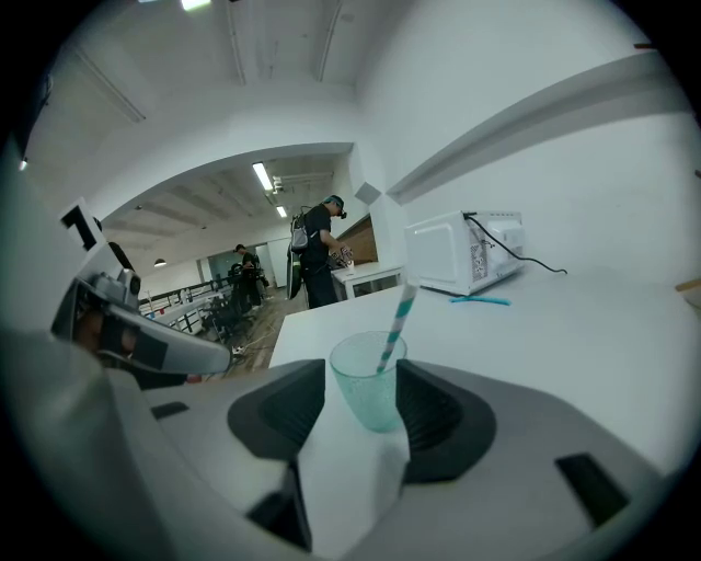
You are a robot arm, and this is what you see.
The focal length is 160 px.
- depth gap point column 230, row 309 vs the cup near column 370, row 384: 1.9 meters
